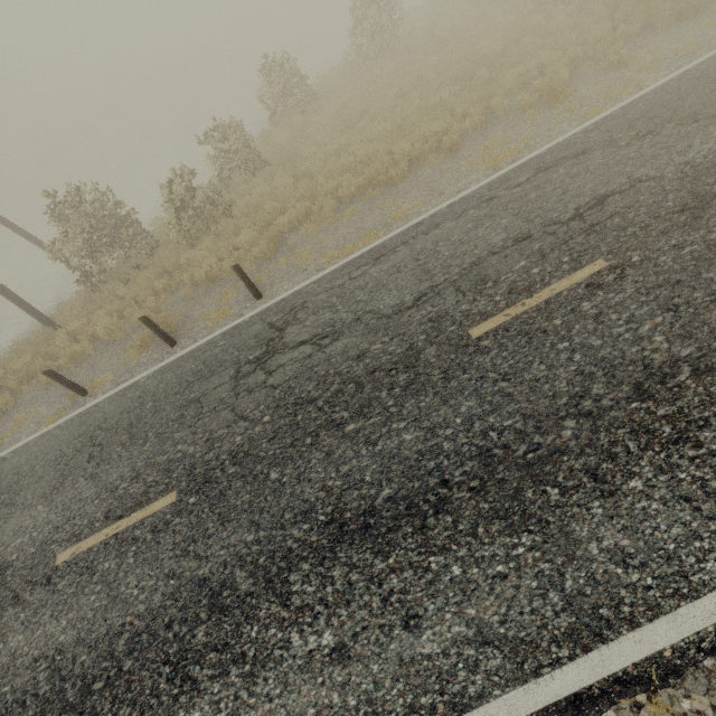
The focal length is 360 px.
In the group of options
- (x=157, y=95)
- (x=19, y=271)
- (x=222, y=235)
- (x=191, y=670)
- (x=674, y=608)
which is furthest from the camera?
(x=157, y=95)

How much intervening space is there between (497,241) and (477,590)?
5407mm

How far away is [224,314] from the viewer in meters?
8.58

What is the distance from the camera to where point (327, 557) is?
13.9 ft

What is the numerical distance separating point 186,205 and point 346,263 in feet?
22.0

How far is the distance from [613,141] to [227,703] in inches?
416

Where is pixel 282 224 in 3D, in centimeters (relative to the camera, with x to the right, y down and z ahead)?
(-212, -376, 1007)

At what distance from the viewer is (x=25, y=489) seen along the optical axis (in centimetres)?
714

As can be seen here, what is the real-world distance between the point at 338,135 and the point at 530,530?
1334 centimetres

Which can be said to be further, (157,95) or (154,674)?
(157,95)

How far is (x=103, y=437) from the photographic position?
7.22 metres

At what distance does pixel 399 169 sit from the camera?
9352 millimetres

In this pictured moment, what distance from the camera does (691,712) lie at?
279 cm

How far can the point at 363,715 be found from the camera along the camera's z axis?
3354 mm

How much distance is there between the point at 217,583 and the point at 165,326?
5.85m

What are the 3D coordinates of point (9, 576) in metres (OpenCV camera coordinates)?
(-5.69, 3.57, 5.85)

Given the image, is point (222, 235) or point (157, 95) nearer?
point (222, 235)

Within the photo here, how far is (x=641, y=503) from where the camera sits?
138 inches

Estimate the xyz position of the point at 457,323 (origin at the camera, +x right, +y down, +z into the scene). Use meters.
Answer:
(1.55, -0.53, 5.59)

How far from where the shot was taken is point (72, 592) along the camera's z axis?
5.23 metres

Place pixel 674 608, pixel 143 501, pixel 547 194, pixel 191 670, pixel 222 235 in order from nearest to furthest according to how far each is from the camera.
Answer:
pixel 674 608, pixel 191 670, pixel 143 501, pixel 547 194, pixel 222 235

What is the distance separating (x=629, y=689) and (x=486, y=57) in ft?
48.7

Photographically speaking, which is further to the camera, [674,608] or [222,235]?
[222,235]
